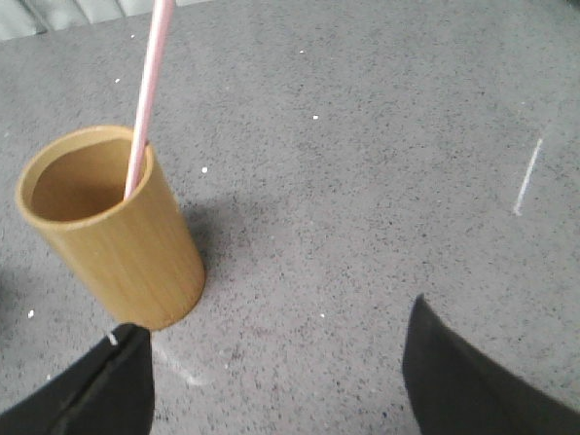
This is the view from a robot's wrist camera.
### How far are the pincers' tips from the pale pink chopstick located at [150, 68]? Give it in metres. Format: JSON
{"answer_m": 0.170}

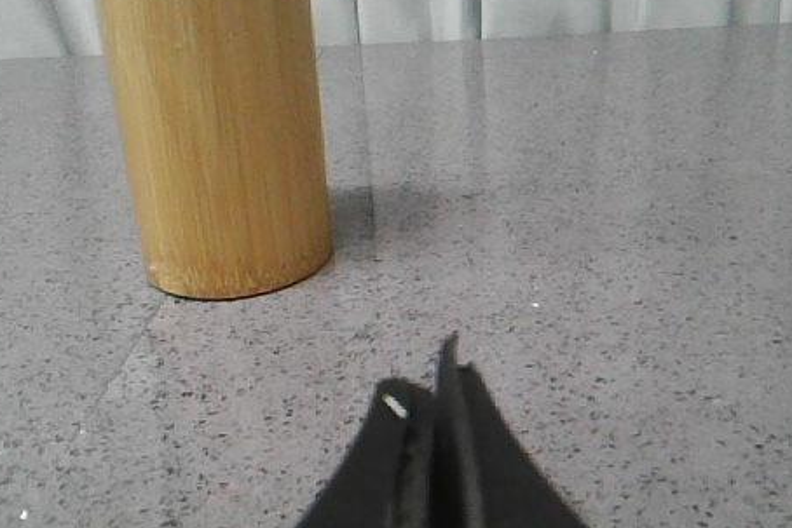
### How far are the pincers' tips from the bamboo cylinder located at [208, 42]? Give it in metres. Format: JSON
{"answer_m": 0.222}

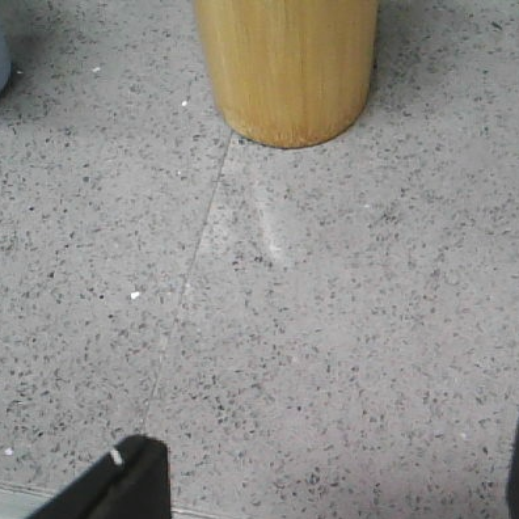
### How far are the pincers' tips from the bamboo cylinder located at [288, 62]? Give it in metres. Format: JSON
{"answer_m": 0.200}

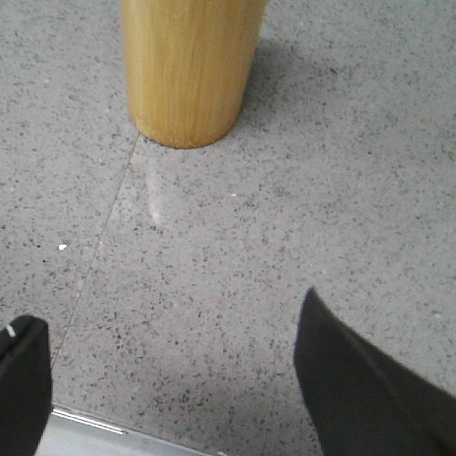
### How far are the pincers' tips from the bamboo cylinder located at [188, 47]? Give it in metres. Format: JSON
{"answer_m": 0.174}

